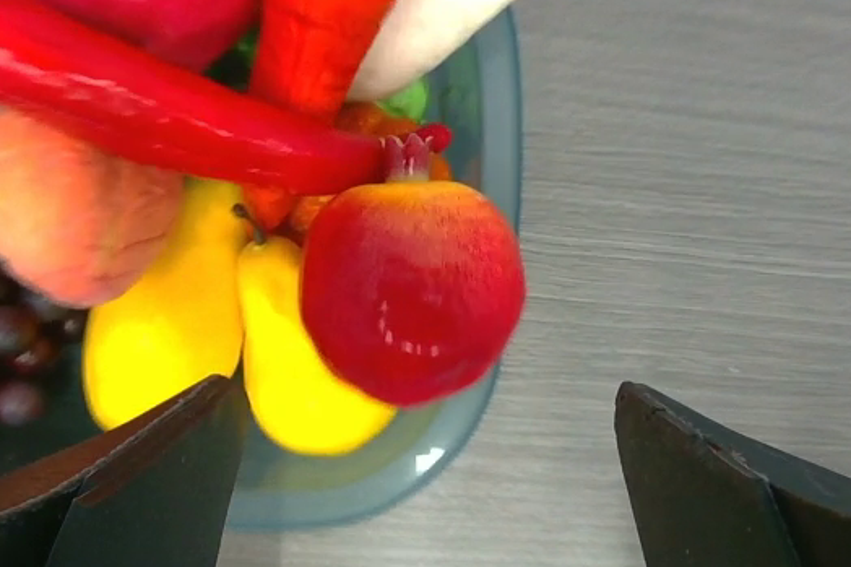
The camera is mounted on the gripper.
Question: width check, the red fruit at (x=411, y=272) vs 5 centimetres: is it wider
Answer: yes

